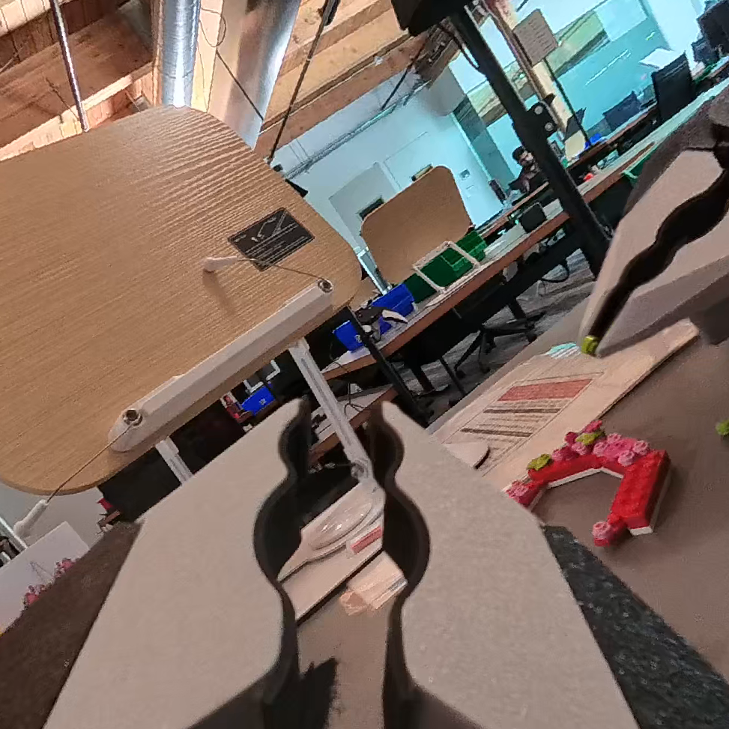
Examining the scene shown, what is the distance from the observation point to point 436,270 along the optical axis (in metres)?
2.075

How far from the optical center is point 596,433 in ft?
1.040

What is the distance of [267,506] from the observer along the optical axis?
95mm

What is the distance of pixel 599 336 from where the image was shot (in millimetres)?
265

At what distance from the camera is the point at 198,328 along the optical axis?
0.447 m

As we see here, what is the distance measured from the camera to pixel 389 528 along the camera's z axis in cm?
10.4

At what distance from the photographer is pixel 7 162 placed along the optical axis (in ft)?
1.511

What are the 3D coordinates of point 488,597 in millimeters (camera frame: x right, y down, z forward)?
(17, 32, 79)

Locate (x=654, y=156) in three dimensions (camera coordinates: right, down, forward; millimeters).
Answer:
(132, -90, 303)

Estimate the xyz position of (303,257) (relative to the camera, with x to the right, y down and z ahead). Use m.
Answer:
(-0.052, -0.083, 0.526)

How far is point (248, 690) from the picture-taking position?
0.208 ft

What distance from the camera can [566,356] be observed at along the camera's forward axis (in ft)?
1.729
